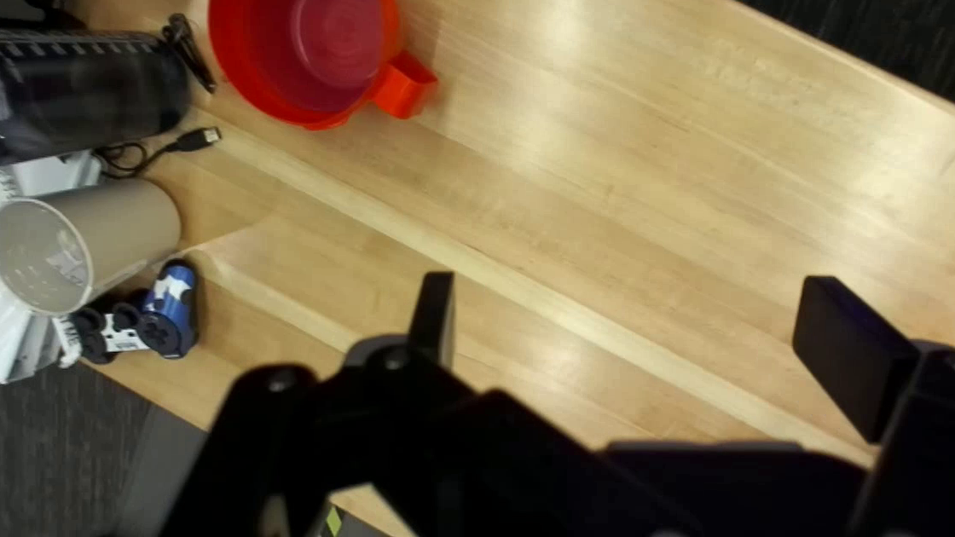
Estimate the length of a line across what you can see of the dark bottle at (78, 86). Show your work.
Actual size ≈ 8.7 cm
Edge pixels: (78, 31), (78, 149)
Size in pixels = 149 - 31 = 118 px
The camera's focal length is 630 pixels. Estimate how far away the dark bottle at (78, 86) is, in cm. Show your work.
Depth = focal length · actual size / size in pixels = 630 · 8.7 / 118 = 46.4 cm
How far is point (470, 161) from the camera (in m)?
0.518
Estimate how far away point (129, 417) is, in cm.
217.6
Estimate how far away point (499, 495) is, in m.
0.083
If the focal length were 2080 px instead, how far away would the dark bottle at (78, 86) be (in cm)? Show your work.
Depth = focal length · actual size / size in pixels = 2080 · 8.7 / 118 = 153.4 cm
